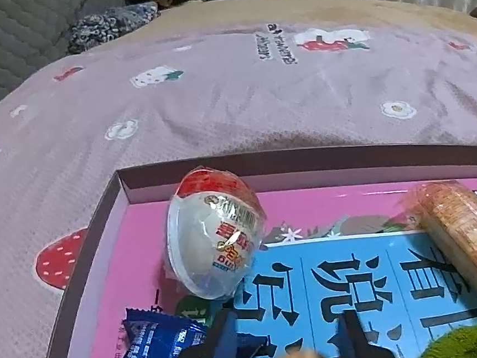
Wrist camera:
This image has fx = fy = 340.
Q1. With y growing downward, would a filter keeping objects whose y is smaller than the y of the blue snack wrapper keep the toy egg at <214, 239>?
A1. yes

Q2. Does the blue snack wrapper appear somewhere other than left of the photo's centre?
A2. no

Q3. For someone being photographed and looking back at this camera, is the shallow box at <312, 167> on their right or left?
A3. left

